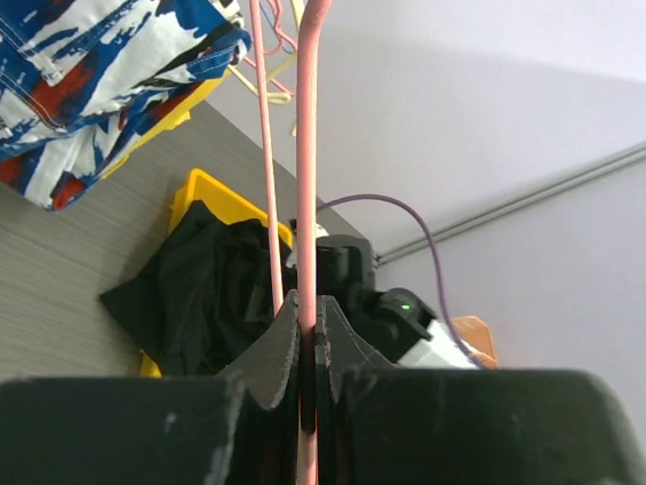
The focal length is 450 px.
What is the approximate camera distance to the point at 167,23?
12.66 inches

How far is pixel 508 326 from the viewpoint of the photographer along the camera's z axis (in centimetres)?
103.0

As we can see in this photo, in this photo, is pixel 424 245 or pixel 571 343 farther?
pixel 424 245

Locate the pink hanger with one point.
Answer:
[306,143]

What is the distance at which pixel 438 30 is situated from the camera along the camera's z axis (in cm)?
82.1

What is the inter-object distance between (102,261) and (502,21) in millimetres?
780

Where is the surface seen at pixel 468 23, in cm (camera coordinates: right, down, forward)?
(26.3, -39.5, 80.9)

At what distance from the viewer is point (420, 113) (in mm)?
966

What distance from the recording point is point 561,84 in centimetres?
90.2

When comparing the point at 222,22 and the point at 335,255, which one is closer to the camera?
the point at 222,22

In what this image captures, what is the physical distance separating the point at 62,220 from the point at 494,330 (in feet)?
2.977

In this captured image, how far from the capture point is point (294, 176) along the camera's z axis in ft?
3.625

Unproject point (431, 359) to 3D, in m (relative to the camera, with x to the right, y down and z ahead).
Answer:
(0.121, 0.130, 0.495)

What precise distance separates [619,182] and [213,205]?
0.908 meters

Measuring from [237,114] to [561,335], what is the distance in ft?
2.759

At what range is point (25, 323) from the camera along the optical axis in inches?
19.96

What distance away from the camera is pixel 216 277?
610 mm

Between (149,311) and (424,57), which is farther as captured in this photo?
(424,57)
